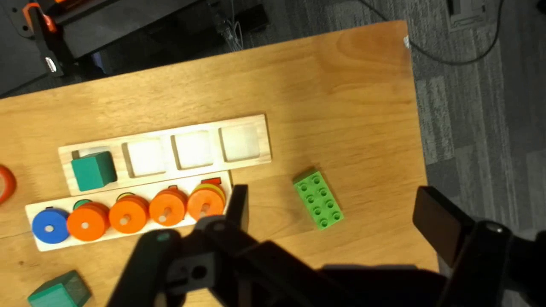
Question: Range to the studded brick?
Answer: The depth of the studded brick is 0.347 m.

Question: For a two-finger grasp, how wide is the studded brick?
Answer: The span of the studded brick from edge to edge is 0.032 m.

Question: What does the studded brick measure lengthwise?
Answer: Tip to tip, the studded brick measures about 0.067 m.

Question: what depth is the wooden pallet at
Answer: Seen from the camera, the wooden pallet lies at a depth of 0.341 m.

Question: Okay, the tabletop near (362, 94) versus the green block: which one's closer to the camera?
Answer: Between the green block and the tabletop, the nearer to the camera turns out to be the green block.

